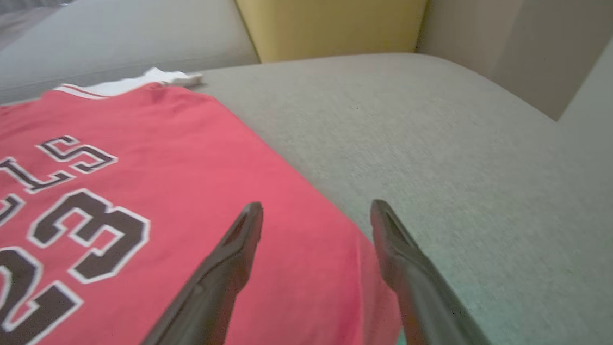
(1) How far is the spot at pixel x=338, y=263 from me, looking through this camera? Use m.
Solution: I'd say 0.135 metres.
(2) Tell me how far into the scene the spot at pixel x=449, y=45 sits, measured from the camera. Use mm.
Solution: Maybe 492 millimetres.
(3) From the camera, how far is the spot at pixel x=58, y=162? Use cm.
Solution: It's roughly 19.7 centimetres from the lens.
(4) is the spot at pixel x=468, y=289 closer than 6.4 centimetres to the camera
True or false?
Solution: false
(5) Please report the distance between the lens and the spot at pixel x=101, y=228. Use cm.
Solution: 15.4 centimetres, roughly.
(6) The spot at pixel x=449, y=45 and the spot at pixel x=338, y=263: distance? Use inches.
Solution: Around 20.2 inches.
